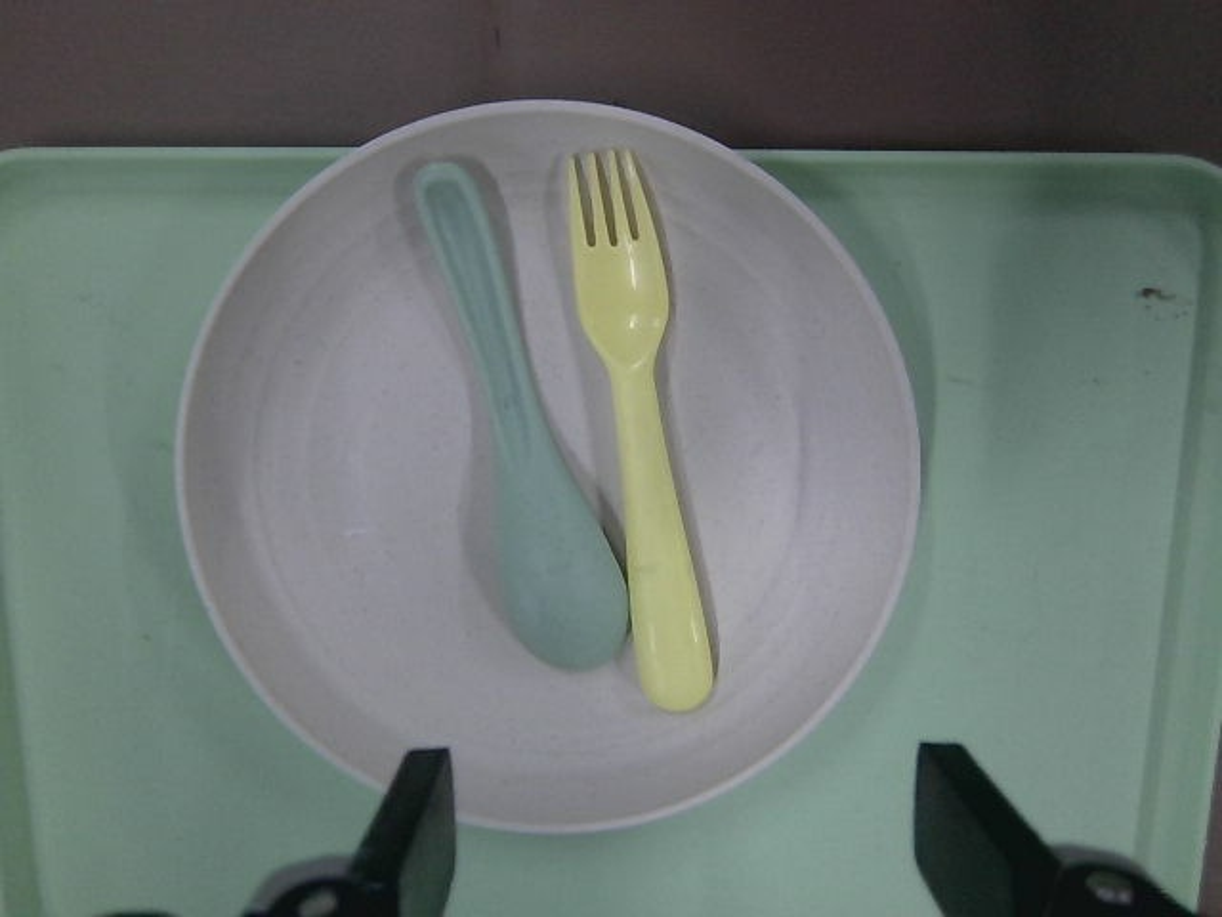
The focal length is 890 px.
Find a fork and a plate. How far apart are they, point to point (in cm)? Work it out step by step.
Fork: at (621, 287), depth: about 24.0 cm
Plate: at (337, 449), depth: about 25.6 cm
Gap across the image: about 9.3 cm
Depth gap = 25.6 - 24.0 = 1.6 cm
Distance = sqrt(gap across the image^2 + depth gap^2) = sqrt(9.3^2 + 1.6^2) = 9.4 cm
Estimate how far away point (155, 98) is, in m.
0.242
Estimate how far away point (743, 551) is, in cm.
26.5
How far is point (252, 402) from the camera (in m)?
0.243
